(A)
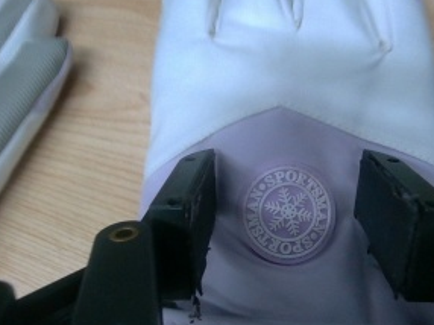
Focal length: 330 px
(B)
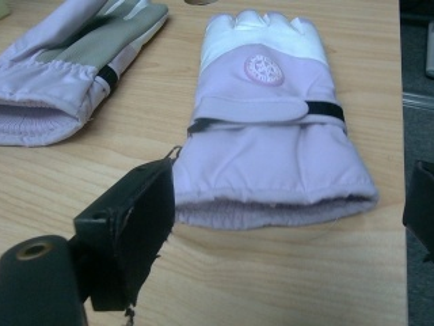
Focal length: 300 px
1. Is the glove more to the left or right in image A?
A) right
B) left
B) left
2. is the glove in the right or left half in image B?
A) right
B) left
B) left
